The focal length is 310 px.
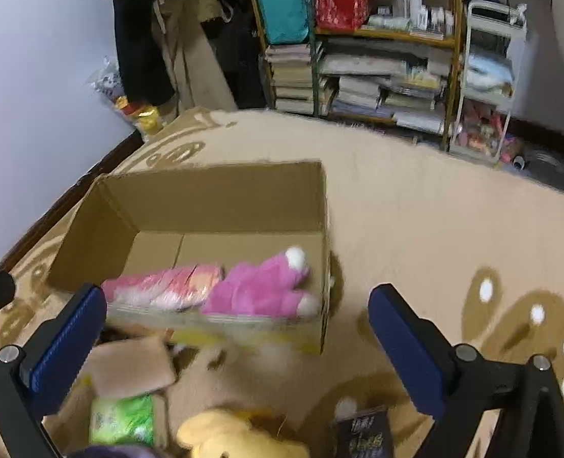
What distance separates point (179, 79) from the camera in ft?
3.395

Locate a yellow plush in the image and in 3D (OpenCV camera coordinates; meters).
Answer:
(248, 457), at (-0.017, 0.166, 0.181)

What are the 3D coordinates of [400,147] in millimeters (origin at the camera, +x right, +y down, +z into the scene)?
(190, -122, 459)

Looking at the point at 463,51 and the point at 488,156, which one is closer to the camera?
the point at 463,51

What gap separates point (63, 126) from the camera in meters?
0.963

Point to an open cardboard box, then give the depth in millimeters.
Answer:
(219, 185), 305 millimeters

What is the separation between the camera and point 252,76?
1.124 m

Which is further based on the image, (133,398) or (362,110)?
(362,110)

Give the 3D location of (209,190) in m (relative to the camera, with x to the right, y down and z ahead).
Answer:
(-0.073, -0.039, 0.310)

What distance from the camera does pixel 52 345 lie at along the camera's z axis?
0.066 meters

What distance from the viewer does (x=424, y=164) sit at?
0.429 m

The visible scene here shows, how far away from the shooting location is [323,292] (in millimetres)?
202

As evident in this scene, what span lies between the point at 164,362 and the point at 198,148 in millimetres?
379

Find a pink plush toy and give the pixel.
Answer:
(263, 283)

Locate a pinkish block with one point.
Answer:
[131,368]

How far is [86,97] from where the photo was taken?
39.37 inches

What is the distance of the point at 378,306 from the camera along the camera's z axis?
10.5 centimetres

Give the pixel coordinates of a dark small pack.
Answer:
(366,444)

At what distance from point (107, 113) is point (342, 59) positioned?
97.4cm

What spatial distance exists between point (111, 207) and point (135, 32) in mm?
842

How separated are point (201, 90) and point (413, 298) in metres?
1.078

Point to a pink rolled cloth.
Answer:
(163, 283)

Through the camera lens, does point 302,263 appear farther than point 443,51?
No
